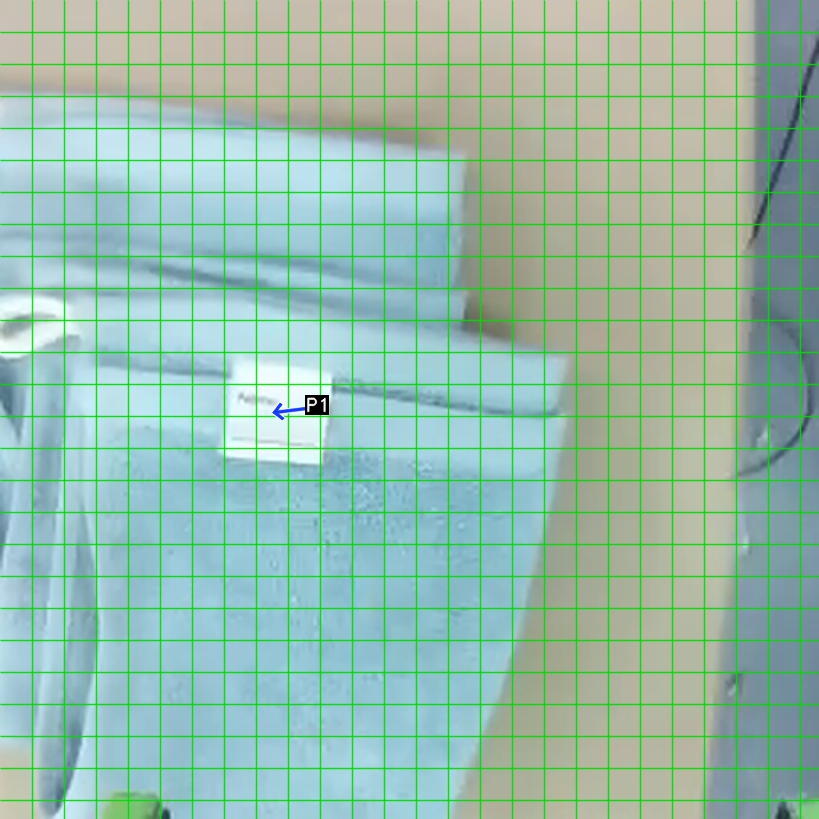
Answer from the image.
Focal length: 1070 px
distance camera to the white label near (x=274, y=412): 34.3 cm
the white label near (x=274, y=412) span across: 3.4 cm
